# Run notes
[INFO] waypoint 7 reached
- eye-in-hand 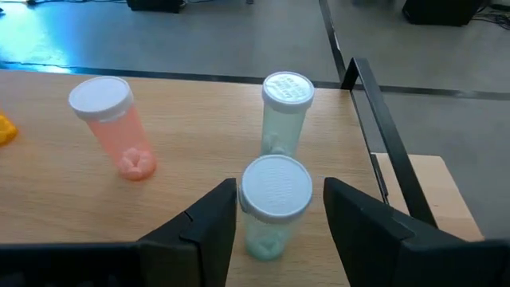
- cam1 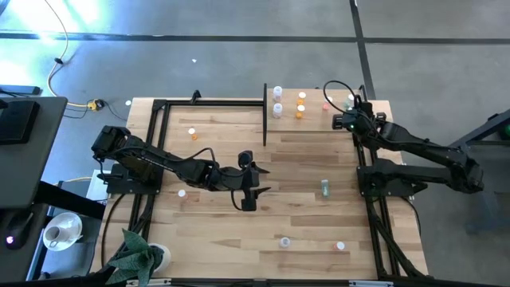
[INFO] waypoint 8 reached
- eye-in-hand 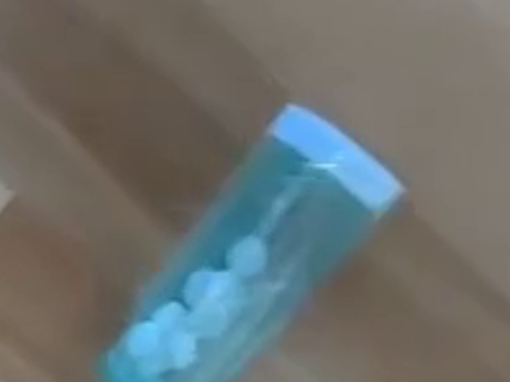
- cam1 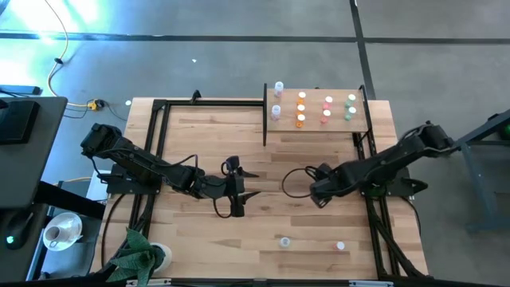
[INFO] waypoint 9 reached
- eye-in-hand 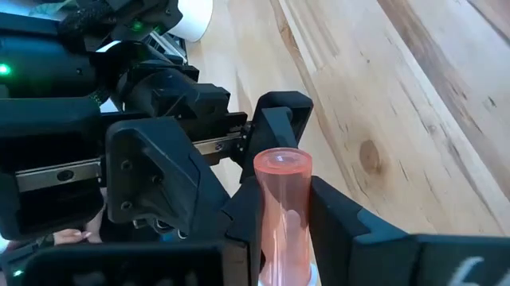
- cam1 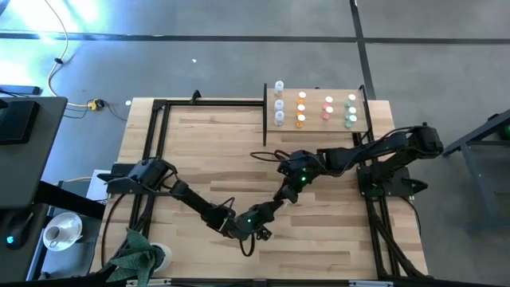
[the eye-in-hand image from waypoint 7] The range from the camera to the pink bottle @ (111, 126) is twelve centimetres.
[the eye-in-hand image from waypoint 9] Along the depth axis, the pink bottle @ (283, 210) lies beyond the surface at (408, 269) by five centimetres.
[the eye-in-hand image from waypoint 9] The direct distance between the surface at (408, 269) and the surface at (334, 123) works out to twenty-one centimetres.
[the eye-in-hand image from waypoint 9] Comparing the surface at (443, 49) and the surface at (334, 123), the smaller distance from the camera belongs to the surface at (443, 49).
